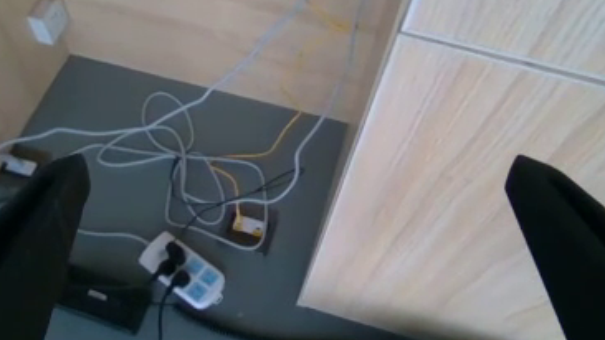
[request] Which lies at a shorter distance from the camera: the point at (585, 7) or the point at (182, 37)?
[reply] The point at (585, 7).
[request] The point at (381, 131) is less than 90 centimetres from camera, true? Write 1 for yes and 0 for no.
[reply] 1
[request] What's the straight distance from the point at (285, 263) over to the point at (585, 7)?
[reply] Roughly 80.7 centimetres.
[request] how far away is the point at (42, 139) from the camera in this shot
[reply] Roughly 115.0 centimetres.
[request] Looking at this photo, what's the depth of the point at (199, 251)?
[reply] Roughly 108.3 centimetres.
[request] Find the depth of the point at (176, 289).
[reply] Roughly 103.2 centimetres.
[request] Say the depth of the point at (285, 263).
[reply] Roughly 109.4 centimetres.
